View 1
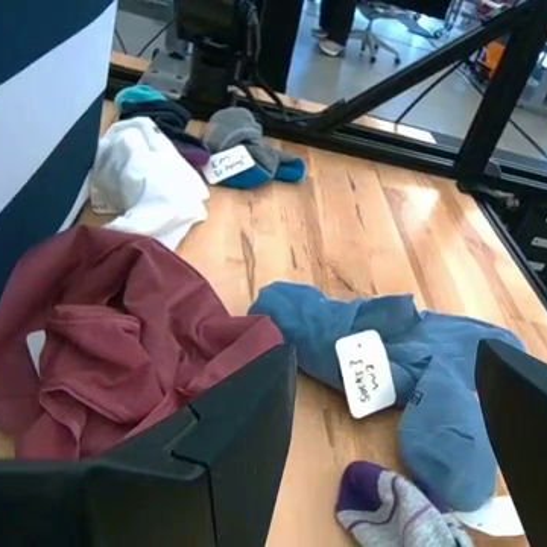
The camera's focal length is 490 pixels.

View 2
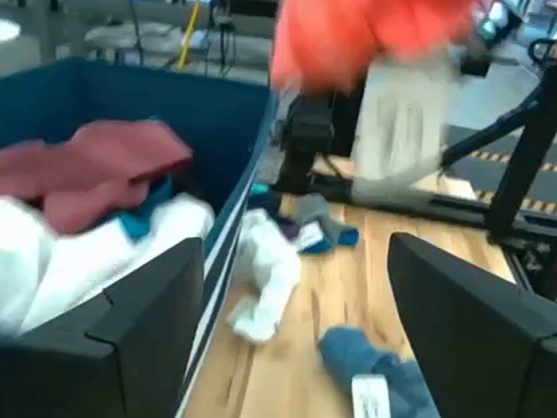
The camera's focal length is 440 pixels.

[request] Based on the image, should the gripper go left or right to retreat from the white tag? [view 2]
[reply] Left
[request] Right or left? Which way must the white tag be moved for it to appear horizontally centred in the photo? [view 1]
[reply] Left
